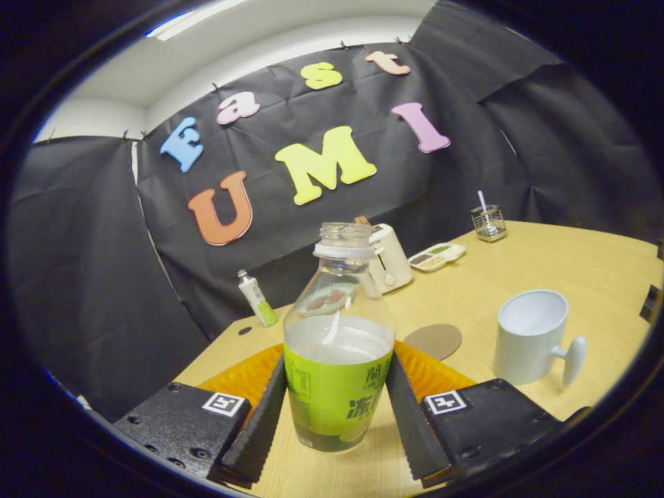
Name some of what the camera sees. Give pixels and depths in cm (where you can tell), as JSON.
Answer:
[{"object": "bottle", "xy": [339, 345], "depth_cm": 9.6}, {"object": "wire holder", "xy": [489, 223]}, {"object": "wooden table", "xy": [575, 263]}, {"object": "white toaster", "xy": [387, 259], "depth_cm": 54.2}, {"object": "white cup", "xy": [534, 337]}, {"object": "small divided tray", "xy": [436, 256], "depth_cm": 64.9}]

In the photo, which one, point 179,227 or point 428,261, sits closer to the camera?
point 428,261

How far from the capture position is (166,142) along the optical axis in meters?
0.838

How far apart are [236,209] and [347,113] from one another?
0.677m

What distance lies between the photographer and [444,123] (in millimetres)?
743

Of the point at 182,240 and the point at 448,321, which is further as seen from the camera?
the point at 182,240

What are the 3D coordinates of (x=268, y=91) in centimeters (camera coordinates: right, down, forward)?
(-32.5, -92.2, 81.2)

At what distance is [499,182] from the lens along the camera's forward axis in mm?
744

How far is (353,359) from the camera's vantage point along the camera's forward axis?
9.3 centimetres

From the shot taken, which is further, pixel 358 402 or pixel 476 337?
pixel 476 337

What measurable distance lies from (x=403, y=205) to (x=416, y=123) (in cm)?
44.5

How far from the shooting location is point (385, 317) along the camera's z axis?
0.364ft

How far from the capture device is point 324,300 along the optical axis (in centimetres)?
10.9

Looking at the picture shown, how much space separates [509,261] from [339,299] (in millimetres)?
519

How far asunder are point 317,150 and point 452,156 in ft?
1.868

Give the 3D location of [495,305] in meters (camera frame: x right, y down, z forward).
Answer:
(0.283, 0.110, 0.296)

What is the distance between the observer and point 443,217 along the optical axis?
79.4cm

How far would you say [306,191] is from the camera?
2.740 feet
